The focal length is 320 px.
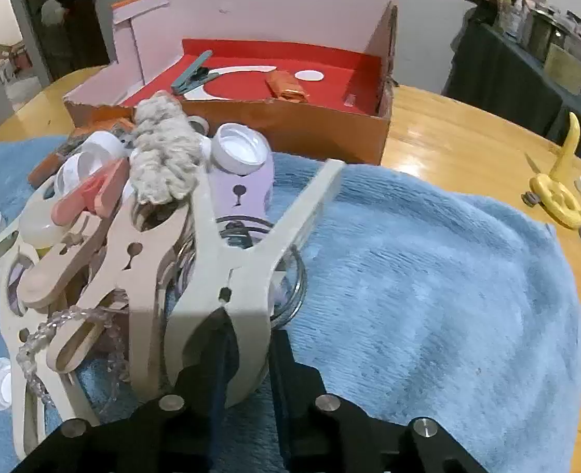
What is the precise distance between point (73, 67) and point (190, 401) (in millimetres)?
1338

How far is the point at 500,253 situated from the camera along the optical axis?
0.18 m

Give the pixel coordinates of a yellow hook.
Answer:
(555, 184)

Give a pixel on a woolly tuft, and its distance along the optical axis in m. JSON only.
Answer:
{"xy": [165, 152], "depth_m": 0.134}

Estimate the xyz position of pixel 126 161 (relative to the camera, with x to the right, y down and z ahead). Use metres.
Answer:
(-0.096, -0.046, 0.170)

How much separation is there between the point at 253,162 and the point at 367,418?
5.64 inches

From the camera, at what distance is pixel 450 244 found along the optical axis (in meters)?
0.18

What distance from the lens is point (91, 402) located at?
114 millimetres

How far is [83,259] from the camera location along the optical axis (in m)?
0.13

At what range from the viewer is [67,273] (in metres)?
0.12

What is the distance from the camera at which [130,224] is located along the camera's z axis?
13.5 cm

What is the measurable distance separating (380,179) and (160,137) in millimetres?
130

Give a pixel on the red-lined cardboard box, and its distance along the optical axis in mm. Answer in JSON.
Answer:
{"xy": [302, 124], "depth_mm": 192}

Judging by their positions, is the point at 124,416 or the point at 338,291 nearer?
the point at 124,416

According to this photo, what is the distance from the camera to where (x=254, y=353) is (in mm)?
113

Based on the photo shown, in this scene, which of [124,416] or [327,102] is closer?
[124,416]

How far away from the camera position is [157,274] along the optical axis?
124 millimetres

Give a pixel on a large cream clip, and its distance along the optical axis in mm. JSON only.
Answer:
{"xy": [229, 265], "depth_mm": 126}

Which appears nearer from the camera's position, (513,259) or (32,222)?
(32,222)

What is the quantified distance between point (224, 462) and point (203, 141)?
17.1 centimetres

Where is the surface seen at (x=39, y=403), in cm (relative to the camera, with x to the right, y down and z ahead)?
(-11.9, 8.0, 10.4)
